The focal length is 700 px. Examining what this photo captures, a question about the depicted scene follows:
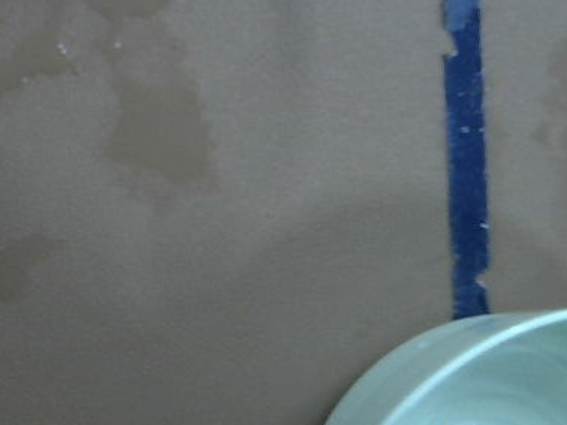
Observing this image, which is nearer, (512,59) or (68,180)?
(68,180)

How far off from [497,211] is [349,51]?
2.14 inches

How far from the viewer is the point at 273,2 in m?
0.16

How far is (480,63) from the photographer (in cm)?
17.1

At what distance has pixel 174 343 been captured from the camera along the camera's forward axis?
159 millimetres

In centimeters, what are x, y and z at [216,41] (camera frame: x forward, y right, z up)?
(15.6, -1.5, 3.8)

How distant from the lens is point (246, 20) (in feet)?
0.52

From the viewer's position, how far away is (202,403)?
16.1 centimetres

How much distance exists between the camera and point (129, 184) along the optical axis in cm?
15.4

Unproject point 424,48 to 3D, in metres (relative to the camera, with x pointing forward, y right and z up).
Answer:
(0.167, 0.034, 0.039)

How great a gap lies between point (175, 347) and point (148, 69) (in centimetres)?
6.3

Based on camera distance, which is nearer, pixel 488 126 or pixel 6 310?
pixel 6 310

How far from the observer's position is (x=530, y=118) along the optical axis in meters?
0.17

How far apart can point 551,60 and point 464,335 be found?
7.7 centimetres

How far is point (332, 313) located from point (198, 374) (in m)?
0.04

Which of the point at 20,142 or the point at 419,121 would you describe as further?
the point at 419,121

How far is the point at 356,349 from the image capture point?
169mm

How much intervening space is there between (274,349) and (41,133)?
0.07m

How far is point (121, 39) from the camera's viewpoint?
0.15 metres

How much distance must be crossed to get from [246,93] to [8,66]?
51 millimetres

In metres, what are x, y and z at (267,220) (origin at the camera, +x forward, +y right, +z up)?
(0.161, -0.004, -0.002)
